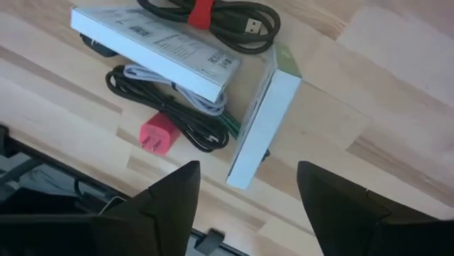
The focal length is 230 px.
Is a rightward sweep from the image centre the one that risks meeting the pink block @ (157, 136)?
No.

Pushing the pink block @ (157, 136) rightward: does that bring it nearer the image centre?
Yes.

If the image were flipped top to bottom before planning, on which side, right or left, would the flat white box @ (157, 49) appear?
Left.

